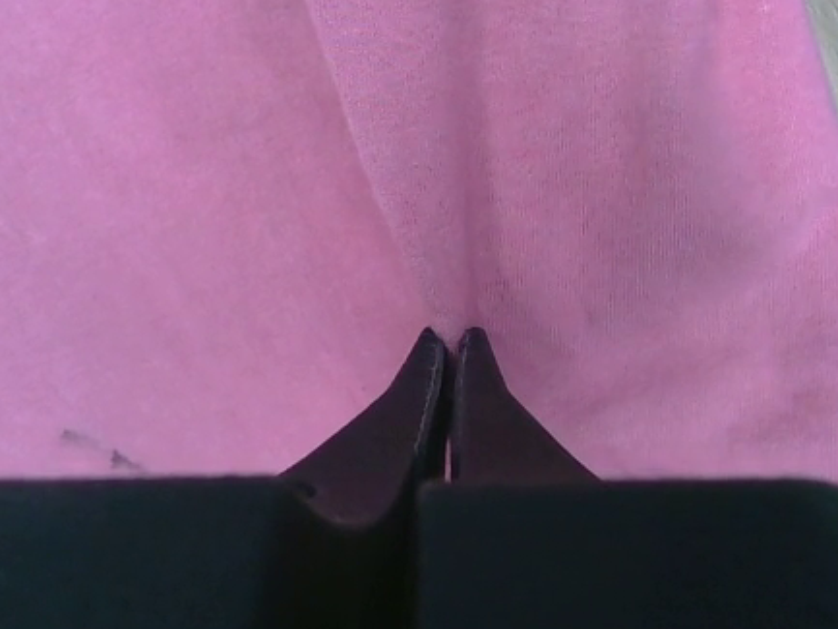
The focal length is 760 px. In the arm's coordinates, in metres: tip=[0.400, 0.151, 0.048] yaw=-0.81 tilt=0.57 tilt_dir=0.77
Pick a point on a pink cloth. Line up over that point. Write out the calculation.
Pink cloth: at (262, 76)
Spot straight below the gripper: (459, 300)
Offset right in the image: about -0.041 m
Offset up in the image: about 0.050 m
Image right, in the arm's axes = (cos(yaw), sin(yaw)) = (cos(-0.81), sin(-0.81)) = (0.689, -0.724)
Image up, in the arm's axes = (-sin(yaw), cos(yaw)) = (0.724, 0.689)
Move = offset right * image right + offset up * image up = -0.041 * (0.689, -0.724) + 0.050 * (0.724, 0.689) = (0.008, 0.064) m
New position = tip + move = (0.400, 0.151) + (0.008, 0.064) = (0.408, 0.215) m
Distance to move = sqrt(0.008^2 + 0.064^2) = 0.064 m
Lined up to begin with (within 0.02 m)? 0.064 >= 0.02, so no
